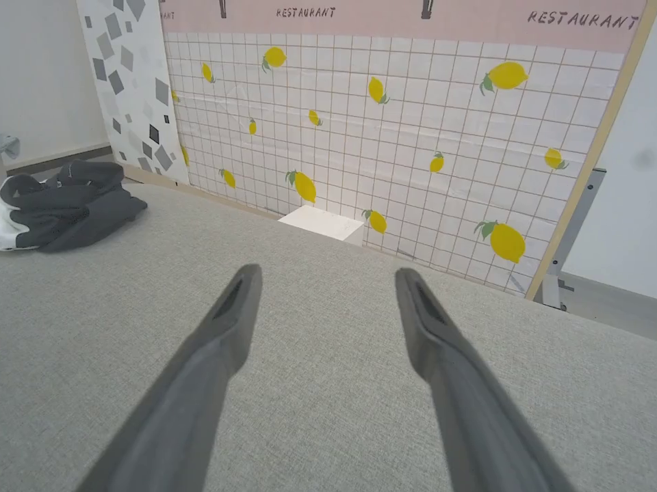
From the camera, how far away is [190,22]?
38.61 inches

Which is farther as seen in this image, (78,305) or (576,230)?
(576,230)

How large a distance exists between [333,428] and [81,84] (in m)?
2.124

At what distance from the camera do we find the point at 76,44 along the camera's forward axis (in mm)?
1551

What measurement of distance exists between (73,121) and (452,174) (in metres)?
1.903

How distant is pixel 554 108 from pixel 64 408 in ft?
2.716

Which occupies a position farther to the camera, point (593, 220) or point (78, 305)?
point (593, 220)

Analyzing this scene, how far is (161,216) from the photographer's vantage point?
492mm

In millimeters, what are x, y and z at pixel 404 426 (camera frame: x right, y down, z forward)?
(53, 126, 236)

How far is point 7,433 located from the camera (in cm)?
21.0

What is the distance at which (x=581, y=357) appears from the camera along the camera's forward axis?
12.09 inches

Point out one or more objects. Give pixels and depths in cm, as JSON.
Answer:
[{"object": "garment", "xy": [36, 212], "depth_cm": 39.2}]

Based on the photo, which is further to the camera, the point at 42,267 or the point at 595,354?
the point at 42,267

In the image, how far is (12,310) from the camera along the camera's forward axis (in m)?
0.309

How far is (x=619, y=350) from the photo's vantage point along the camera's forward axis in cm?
31.8

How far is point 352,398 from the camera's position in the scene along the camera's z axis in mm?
252

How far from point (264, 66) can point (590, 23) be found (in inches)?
28.56

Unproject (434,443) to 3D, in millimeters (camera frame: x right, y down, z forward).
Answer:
(71, 133, 228)
